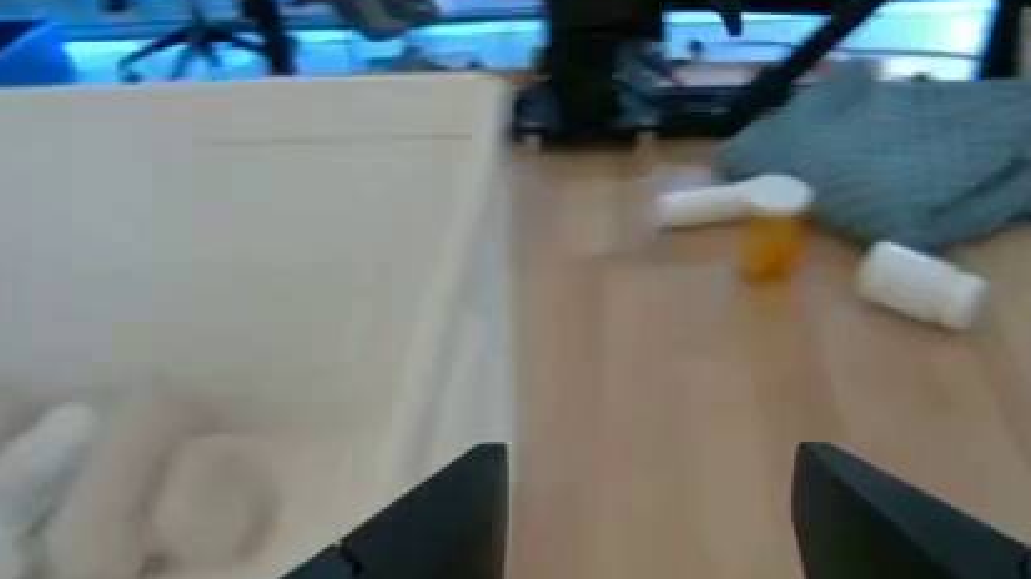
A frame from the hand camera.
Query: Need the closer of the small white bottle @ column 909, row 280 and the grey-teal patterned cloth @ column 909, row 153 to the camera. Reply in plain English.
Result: Comparing how far the small white bottle @ column 909, row 280 and the grey-teal patterned cloth @ column 909, row 153 are from the camera, the nearer is the small white bottle.
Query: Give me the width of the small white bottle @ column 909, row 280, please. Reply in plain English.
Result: A gripper closing on the small white bottle @ column 909, row 280 needs an opening of about 4.1 centimetres.
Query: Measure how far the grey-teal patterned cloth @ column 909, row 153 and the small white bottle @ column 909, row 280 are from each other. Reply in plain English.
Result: The actual distance between the grey-teal patterned cloth @ column 909, row 153 and the small white bottle @ column 909, row 280 is close to 14.7 centimetres.
